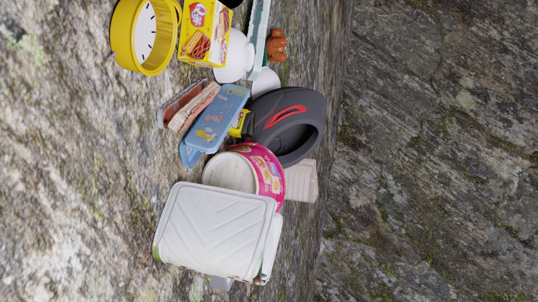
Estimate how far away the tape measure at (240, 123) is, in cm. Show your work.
Endpoints: (243, 108), (243, 138)
Actual size ≈ 6.6 cm
Size in pixels = 138 - 108 = 30 px
Focal length ≈ 480 px
Distance = focal length * actual size / size in pixels = 480 * 6.6 / 30 = 105.6 cm
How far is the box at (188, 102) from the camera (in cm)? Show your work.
Endpoints: (161, 128), (213, 81)
Actual size ≈ 12.4 cm
Size in pixels = sqrt((213 - 161)^2 + (128 - 81)^2) = 70 px
Distance = focal length * actual size / size in pixels = 480 * 12.4 / 70 = 85.0 cm
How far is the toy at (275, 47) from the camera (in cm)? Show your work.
Endpoints: (276, 28), (276, 62)
Actual size ≈ 9.1 cm
Size in pixels = 62 - 28 = 34 px
Distance = focal length * actual size / size in pixels = 480 * 9.1 / 34 = 128.5 cm
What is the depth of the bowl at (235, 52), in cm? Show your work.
Endpoints: (242, 32), (220, 83)
Actual size ≈ 11.4 cm
Size in pixels = sqrt((242 - 220)^2 + (83 - 32)^2) = 56 px
Distance = focal length * actual size / size in pixels = 480 * 11.4 / 56 = 97.7 cm
